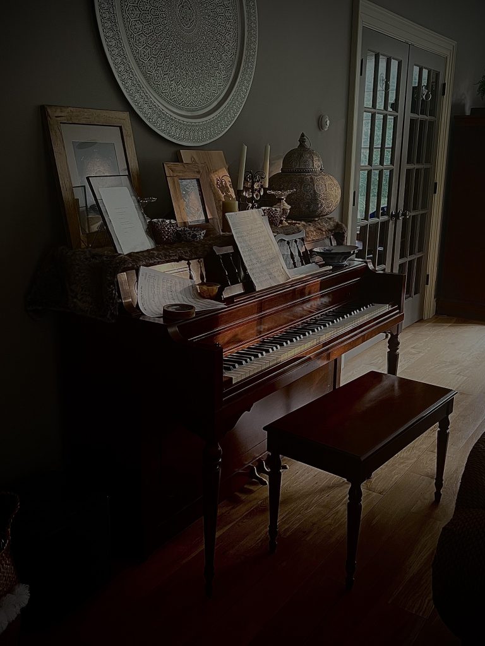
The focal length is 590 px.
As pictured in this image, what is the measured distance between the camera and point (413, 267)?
499 cm

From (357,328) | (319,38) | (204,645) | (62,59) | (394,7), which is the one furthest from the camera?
(394,7)

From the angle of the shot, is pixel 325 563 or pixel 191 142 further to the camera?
pixel 191 142

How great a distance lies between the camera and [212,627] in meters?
1.77

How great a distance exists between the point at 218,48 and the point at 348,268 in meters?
1.13

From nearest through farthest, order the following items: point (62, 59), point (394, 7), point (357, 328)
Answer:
point (62, 59), point (357, 328), point (394, 7)

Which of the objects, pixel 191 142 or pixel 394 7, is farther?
pixel 394 7

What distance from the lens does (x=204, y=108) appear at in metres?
2.61

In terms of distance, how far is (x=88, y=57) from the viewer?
6.91 ft

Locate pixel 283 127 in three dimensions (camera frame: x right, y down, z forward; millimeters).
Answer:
(217, -1043, 3162)

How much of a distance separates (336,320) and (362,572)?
3.20 feet

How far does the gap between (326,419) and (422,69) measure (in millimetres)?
3447

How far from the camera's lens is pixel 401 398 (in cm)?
222

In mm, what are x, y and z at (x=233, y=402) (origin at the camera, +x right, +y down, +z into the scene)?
(-26, 244, 1830)

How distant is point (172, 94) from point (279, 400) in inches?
54.4

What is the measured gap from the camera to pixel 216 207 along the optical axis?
2.56 meters

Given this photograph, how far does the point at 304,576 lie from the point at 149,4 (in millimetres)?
2149

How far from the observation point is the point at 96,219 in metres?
2.14

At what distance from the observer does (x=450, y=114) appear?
4949mm

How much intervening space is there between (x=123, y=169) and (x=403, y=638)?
1835mm

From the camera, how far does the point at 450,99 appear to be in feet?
16.0

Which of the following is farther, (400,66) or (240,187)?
(400,66)

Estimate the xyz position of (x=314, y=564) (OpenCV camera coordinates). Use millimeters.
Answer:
(249, 832, 2047)
